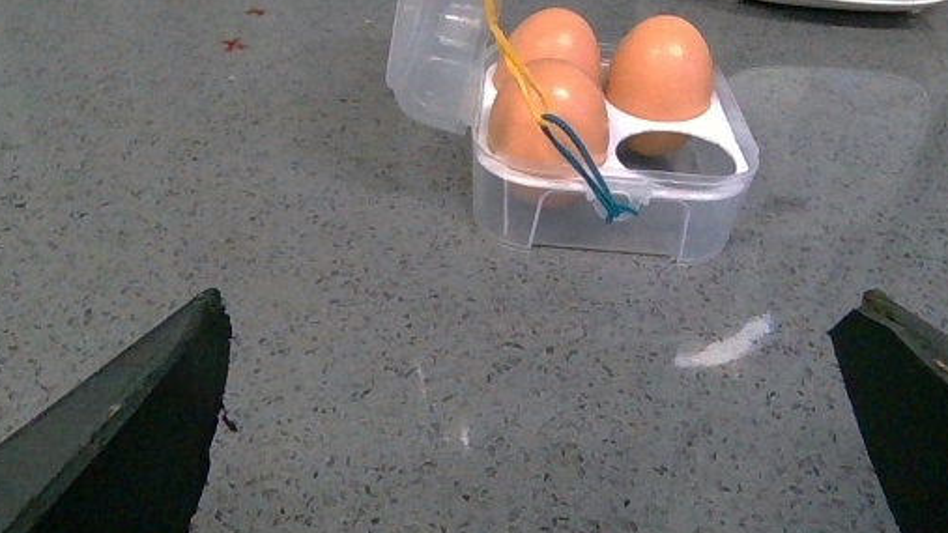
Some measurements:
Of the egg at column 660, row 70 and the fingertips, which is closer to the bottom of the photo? The fingertips.
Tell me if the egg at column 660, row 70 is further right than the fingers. Yes
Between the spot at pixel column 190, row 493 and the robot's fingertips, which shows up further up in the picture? The robot's fingertips.
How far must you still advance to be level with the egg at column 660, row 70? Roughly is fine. Approximately 7 in.
